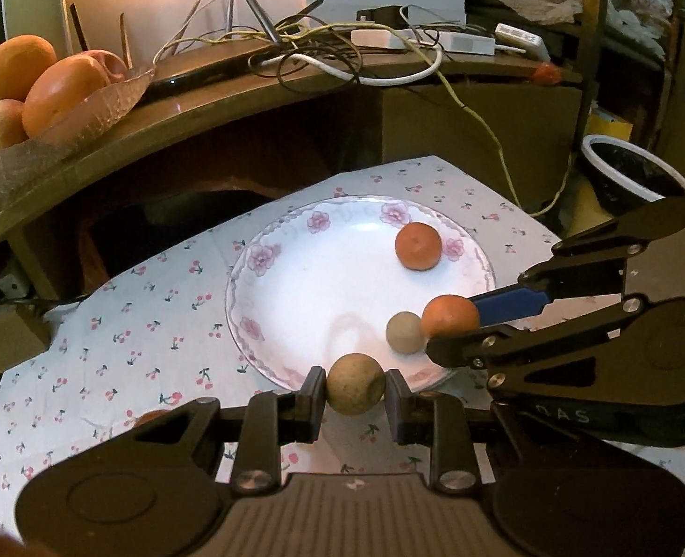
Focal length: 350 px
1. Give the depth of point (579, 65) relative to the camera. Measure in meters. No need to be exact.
0.46
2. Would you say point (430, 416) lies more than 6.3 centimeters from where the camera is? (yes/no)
Yes.
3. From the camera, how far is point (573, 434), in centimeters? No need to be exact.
7
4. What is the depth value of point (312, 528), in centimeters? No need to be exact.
4
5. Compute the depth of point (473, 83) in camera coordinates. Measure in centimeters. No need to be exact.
37
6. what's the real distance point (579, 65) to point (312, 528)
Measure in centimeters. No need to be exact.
77
